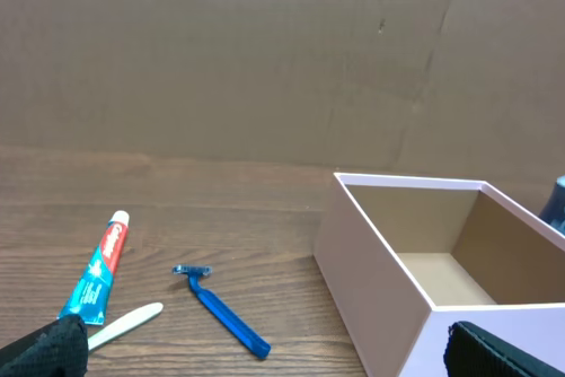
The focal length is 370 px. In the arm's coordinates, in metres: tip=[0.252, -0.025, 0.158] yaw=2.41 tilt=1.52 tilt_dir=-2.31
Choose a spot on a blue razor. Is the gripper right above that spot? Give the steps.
Blue razor: at (196, 271)
Spot straight below the gripper: below the image
Offset right in the image ≈ -0.045 m
Offset up in the image ≈ 0.209 m
Image right, in the arm's axes = (cos(yaw), sin(yaw)) = (cos(2.41), sin(2.41)) = (-0.744, 0.668)
Image up, in the arm's axes = (-sin(yaw), cos(yaw)) = (-0.668, -0.744)
Move = offset right * image right + offset up * image up = -0.045 * (-0.744, 0.668) + 0.209 * (-0.668, -0.744) = (-0.106, -0.186) m
Goal = tip + move = (0.252, -0.025) + (-0.106, -0.186) = (0.146, -0.211) m
Length of the move = sqrt((-0.106)^2 + (-0.186)^2) = 0.214 m
Lined up (within 0.02 m)? 0.214 >= 0.02, so no
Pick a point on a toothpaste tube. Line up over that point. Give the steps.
Toothpaste tube: at (86, 304)
Spot straight below the gripper: below the image
Offset right in the image ≈ -0.125 m
Offset up in the image ≈ 0.151 m
Image right, in the arm's axes = (cos(yaw), sin(yaw)) = (cos(2.41), sin(2.41)) = (-0.744, 0.668)
Image up, in the arm's axes = (-sin(yaw), cos(yaw)) = (-0.668, -0.744)
Move = offset right * image right + offset up * image up = -0.125 * (-0.744, 0.668) + 0.151 * (-0.668, -0.744) = (-0.008, -0.196) m
Goal = tip + move = (0.252, -0.025) + (-0.008, -0.196) = (0.244, -0.221) m
Length of the move = sqrt((-0.008)^2 + (-0.196)^2) = 0.196 m
Lined up to begin with (within 0.02 m)? 0.196 >= 0.02, so no
